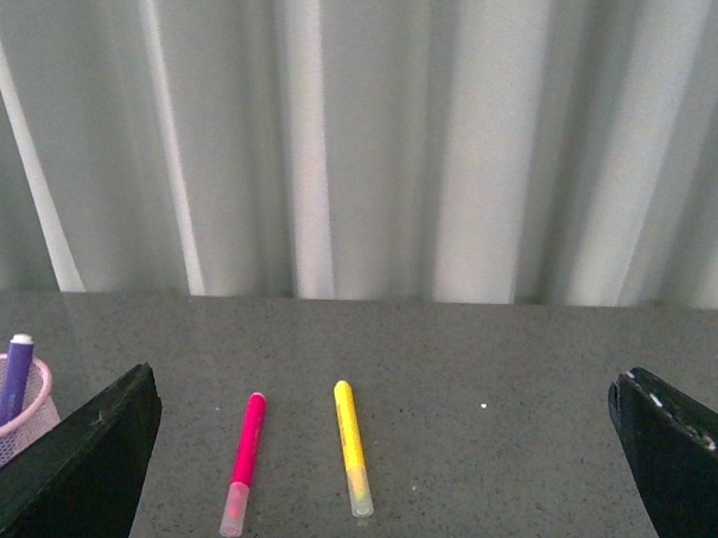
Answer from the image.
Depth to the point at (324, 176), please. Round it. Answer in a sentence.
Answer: The depth is 22 inches.
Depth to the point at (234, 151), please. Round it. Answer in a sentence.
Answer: The depth is 23 inches.
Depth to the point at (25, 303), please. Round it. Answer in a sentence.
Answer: The depth is 25 inches.
